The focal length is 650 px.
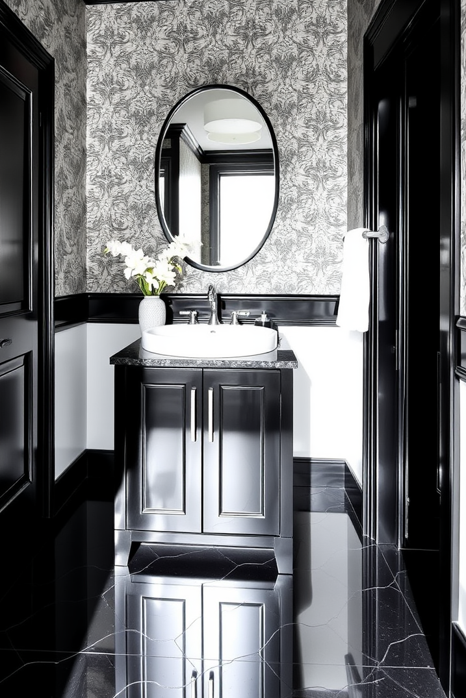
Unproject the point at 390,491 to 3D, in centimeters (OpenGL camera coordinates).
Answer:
(65, -58, -273)

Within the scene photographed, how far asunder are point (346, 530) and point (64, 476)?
1310mm

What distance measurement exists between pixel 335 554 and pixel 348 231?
1.44 metres

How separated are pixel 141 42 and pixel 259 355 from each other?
5.97ft

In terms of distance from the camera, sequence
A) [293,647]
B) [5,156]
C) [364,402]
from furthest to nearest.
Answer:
[364,402] → [5,156] → [293,647]

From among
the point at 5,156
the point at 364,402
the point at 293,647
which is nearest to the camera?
the point at 293,647

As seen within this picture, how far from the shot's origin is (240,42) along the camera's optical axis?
3161mm

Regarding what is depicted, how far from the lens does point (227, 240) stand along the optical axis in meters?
3.21

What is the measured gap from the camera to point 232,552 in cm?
264

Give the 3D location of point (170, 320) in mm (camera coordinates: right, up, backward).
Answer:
(-318, 147, -3279)

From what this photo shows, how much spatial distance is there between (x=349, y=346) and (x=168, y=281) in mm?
955

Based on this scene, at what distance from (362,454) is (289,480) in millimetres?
646

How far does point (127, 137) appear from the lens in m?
3.24

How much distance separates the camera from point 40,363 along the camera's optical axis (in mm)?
2755

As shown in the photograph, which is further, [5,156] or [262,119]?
[262,119]

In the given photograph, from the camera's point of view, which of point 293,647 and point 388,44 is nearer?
point 293,647

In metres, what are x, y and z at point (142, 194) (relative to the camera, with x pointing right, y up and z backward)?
(-0.47, 0.79, -3.26)

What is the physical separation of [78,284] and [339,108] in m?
1.56

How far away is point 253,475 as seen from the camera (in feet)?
8.00

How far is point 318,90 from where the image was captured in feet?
10.4

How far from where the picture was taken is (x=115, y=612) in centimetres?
212

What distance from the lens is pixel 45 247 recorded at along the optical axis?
2742 mm
